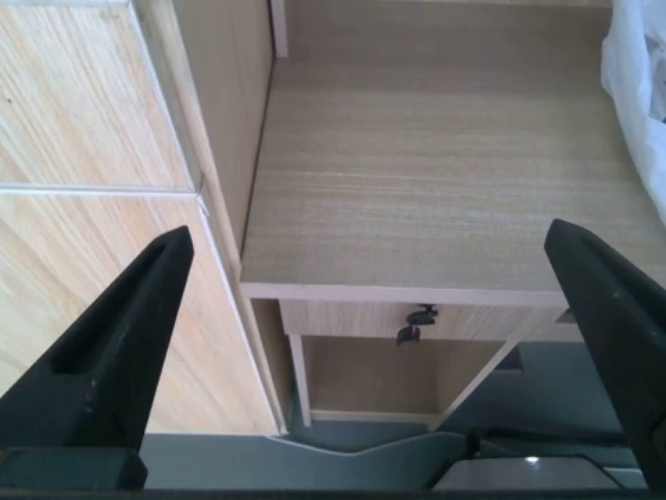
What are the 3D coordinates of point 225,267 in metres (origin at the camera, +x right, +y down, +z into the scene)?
(-0.091, 0.015, 0.383)

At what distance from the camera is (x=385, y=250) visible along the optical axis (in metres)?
0.41

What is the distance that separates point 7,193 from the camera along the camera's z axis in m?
0.30

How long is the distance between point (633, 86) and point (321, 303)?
13.82 inches

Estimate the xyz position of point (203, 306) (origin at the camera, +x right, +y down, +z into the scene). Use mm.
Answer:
(-125, 54, 433)

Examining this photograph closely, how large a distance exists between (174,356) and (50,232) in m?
0.25

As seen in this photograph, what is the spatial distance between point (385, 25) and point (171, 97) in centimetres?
46.2

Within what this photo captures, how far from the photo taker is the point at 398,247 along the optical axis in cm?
41.4

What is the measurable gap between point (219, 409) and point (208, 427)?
5.39 inches

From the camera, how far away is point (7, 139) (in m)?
0.26

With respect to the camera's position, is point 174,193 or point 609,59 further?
point 609,59

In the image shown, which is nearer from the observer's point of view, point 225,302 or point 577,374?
point 225,302

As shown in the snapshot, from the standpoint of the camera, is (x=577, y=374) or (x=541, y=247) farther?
(x=577, y=374)

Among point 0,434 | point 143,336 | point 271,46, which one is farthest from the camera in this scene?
point 271,46

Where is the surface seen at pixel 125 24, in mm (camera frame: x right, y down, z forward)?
(-94, -103, 205)

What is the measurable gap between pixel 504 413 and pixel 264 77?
35.31 inches

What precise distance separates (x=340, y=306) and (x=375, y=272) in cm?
6.6

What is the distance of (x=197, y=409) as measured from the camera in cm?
74.7

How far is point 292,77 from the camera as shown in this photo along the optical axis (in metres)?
0.55

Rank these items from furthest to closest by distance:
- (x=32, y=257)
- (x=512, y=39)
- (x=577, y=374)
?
1. (x=577, y=374)
2. (x=512, y=39)
3. (x=32, y=257)

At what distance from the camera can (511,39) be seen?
0.61 metres

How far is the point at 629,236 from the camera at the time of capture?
433 mm

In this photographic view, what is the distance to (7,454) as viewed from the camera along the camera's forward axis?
0.210ft
